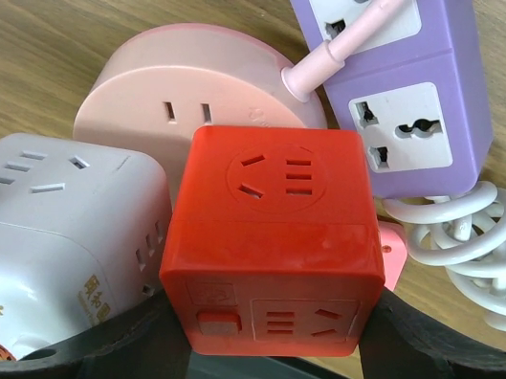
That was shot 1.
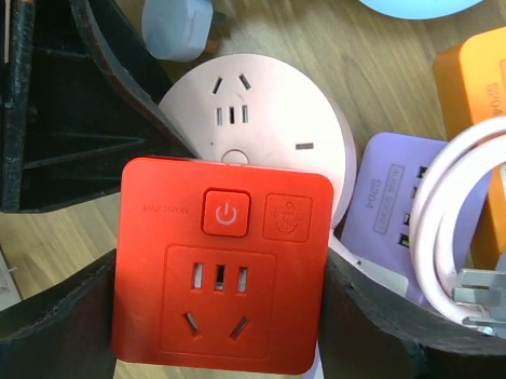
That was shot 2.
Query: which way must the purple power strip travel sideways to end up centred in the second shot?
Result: Left
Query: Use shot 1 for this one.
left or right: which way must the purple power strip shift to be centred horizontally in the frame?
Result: Left
